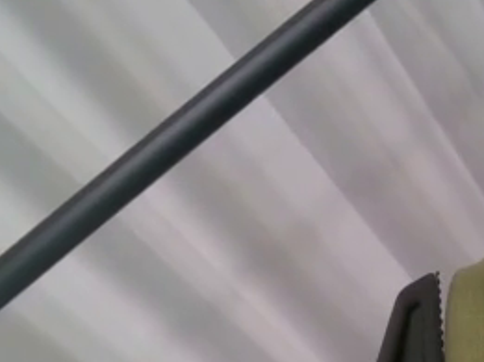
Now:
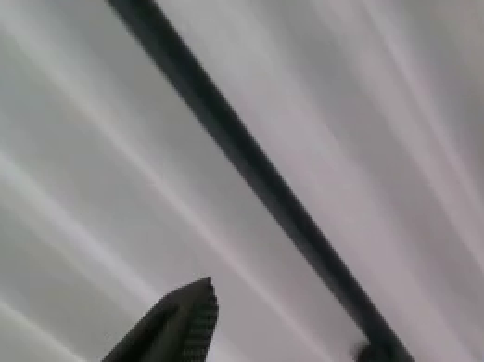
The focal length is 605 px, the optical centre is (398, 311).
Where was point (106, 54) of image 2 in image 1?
out of view
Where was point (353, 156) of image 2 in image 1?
out of view
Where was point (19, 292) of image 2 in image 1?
out of view
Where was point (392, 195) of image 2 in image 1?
out of view
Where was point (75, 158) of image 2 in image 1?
out of view
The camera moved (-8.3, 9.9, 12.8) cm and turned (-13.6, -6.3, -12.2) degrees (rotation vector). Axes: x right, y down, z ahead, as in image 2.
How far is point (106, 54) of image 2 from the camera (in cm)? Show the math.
Same point in image 1: out of view, so can't triangulate
Depth ≈ 87.1 cm
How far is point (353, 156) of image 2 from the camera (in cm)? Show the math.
Same point in image 1: out of view, so can't triangulate
Depth ≈ 105.6 cm
